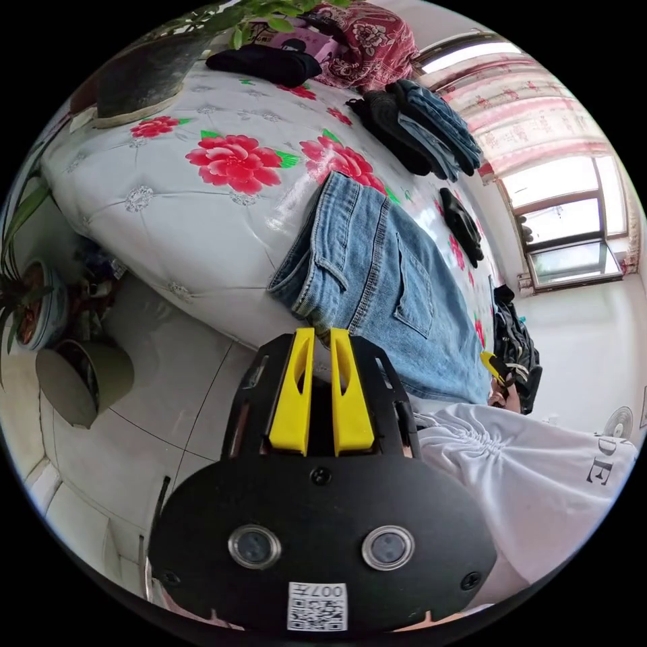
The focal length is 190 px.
Point (295, 261) appears at a camera distance of 20.7 cm.
Measured from the camera, the closer of point (352, 405) and point (297, 187) is point (352, 405).
The image puts point (229, 194) at a depth of 17.7 cm.
Point (343, 164) lies at roughly 29.7 cm from the camera.
As far as I can tell, point (247, 421) is 6.6 cm from the camera.
Point (229, 194) and point (281, 273) sit about 12.3 cm from each other.
